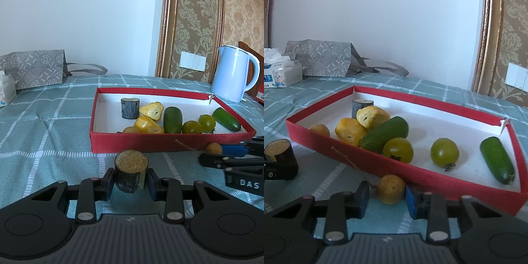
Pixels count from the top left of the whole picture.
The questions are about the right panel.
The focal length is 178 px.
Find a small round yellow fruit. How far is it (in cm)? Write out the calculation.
Pixel: (391, 189)
Endpoints: (384, 203), (399, 176)
Size in pixels = √((399 − 384)² + (203 − 176)²) = 31 px
Actual size ≈ 2.5 cm
Distance = focal length × actual size ÷ size in pixels = 178 × 2.5 ÷ 31 = 14.4 cm
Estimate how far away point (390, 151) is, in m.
0.189
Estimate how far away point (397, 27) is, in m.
0.663
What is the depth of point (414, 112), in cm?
32.8
